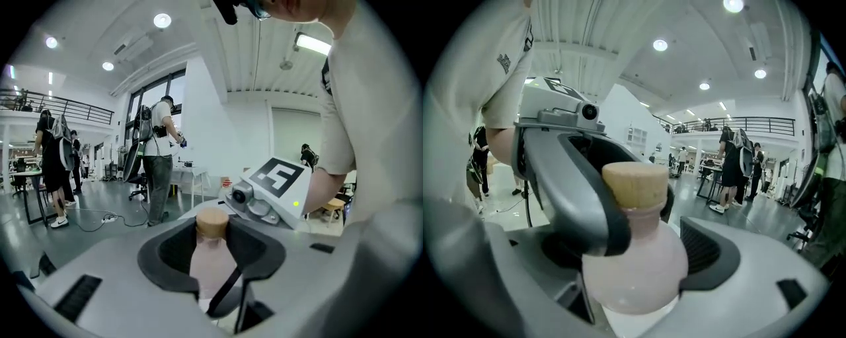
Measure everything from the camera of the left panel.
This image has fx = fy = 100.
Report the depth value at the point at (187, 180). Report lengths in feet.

6.0 feet

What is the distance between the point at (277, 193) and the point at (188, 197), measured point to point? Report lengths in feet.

8.2 feet

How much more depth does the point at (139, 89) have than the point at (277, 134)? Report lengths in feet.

4.3 feet

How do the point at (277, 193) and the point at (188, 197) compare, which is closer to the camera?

The point at (277, 193)

